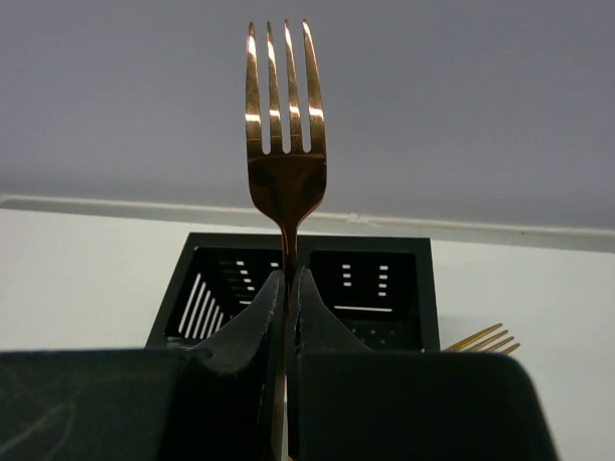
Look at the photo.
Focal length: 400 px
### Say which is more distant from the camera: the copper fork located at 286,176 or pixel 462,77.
It's pixel 462,77.

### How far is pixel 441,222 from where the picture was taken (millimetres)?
The depth is 464 millimetres.

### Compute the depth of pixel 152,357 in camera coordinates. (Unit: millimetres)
34 millimetres, roughly.

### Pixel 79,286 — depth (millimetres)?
About 456 millimetres.

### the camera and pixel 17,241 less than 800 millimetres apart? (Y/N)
Y

